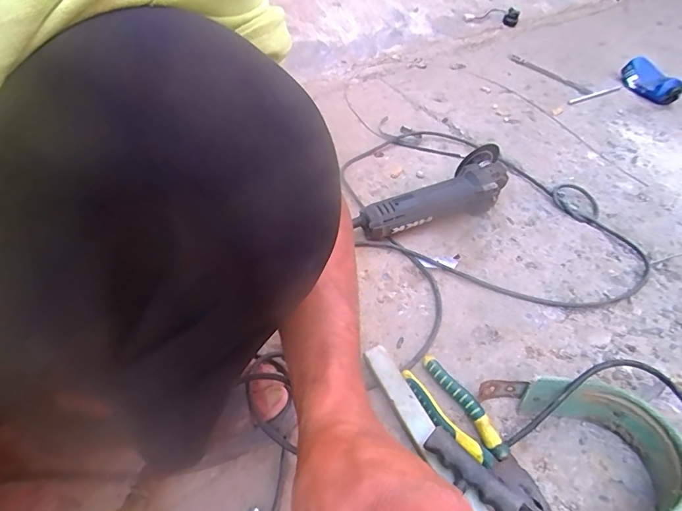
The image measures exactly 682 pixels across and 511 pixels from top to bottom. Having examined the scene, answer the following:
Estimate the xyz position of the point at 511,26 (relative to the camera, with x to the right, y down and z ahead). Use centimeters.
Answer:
(59.0, -79.0, 149.0)

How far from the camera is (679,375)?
1.739 feet

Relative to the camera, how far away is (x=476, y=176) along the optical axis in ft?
2.371

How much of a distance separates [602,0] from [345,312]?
212.8 cm

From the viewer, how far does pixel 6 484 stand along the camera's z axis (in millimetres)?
427

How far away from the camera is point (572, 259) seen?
673 mm

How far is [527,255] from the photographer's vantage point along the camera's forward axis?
68.0 centimetres

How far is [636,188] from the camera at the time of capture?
32.14 inches

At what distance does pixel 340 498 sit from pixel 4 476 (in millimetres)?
430

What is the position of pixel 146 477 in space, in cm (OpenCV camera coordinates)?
(-20.1, 22.9, 44.5)

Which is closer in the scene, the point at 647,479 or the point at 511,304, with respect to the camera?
the point at 647,479

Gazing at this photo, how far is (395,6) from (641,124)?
2.855ft

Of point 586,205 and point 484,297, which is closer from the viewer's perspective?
point 484,297

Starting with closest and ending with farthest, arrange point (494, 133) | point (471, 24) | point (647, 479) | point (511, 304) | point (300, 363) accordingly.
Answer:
point (300, 363), point (647, 479), point (511, 304), point (494, 133), point (471, 24)

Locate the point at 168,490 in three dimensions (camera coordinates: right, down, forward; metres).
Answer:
(-0.175, 0.238, 0.437)

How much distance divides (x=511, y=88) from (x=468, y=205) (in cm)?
63.2

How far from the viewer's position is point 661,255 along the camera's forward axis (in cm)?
68.4

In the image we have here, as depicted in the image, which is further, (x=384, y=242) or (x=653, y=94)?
(x=653, y=94)

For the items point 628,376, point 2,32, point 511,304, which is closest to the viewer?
point 2,32

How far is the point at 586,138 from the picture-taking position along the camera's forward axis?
95.3 cm

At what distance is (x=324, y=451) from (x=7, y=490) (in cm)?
40.3

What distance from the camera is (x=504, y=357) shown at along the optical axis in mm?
541

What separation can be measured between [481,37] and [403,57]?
34.3cm
